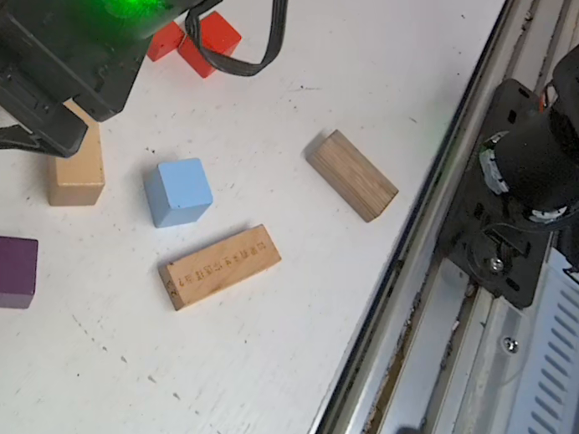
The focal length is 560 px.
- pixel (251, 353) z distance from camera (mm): 358
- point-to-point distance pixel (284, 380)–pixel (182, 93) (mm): 191
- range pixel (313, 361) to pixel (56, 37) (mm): 252
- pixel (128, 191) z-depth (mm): 355
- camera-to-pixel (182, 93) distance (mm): 405
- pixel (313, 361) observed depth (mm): 378
